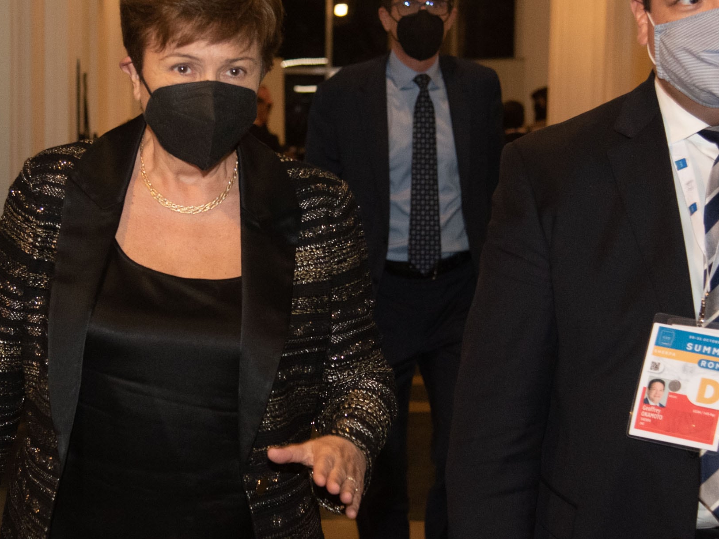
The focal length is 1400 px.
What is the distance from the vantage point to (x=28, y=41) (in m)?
7.01

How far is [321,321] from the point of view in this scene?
205 cm

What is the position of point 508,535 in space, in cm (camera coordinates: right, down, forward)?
(19, 35, 185)

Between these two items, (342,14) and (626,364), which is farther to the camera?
(342,14)

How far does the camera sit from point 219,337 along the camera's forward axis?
75.0 inches

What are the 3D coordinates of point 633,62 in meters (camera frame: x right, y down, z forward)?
(1.73, -1.31, 9.09)

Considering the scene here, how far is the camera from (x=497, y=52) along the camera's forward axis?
64.6ft

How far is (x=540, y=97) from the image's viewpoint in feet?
48.9

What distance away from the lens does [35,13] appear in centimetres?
734

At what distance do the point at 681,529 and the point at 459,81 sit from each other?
253 centimetres

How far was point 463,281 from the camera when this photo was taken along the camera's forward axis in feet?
13.1

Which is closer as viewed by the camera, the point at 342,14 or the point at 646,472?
the point at 646,472

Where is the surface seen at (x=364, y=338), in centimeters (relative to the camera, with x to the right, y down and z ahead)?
(1, 11, 214)

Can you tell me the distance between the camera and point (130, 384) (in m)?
1.89

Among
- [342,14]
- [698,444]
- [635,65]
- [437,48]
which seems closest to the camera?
[698,444]

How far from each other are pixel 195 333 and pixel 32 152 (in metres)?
5.45

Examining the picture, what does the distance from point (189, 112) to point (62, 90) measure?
6.04 m

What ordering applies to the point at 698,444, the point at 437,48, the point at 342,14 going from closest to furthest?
the point at 698,444, the point at 437,48, the point at 342,14

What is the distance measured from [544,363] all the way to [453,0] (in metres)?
2.56

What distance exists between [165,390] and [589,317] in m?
0.57

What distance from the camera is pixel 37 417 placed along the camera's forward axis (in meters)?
1.96

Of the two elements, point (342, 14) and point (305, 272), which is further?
point (342, 14)

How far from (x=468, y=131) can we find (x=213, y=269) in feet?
7.25
